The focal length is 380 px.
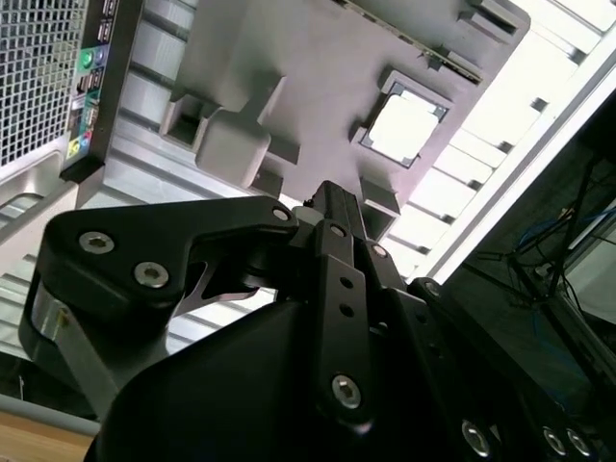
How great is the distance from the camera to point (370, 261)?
122 mm

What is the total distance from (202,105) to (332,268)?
23.7 centimetres

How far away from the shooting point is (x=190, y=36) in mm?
280

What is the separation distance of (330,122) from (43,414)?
0.930 metres

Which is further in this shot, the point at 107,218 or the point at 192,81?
the point at 192,81

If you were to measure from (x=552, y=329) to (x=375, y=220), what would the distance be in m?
1.600

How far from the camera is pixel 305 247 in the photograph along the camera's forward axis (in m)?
0.119

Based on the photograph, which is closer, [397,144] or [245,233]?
[245,233]

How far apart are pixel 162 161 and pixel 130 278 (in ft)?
0.957

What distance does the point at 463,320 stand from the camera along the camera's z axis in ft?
0.371

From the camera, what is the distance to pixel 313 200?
16.0cm

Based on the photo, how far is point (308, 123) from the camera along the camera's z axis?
31.0 cm

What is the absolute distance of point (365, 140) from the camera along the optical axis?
303 millimetres

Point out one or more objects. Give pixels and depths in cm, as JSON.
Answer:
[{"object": "cpu", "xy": [403, 125], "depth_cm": 29.2}, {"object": "fixture", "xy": [290, 57], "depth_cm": 28.4}]

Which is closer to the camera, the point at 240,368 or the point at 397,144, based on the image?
the point at 240,368

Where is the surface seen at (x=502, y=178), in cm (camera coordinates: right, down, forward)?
(17.3, -4.4, 33.4)

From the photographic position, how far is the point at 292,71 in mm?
290

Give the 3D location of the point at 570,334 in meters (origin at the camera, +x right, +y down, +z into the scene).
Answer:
(0.675, 0.273, 0.965)
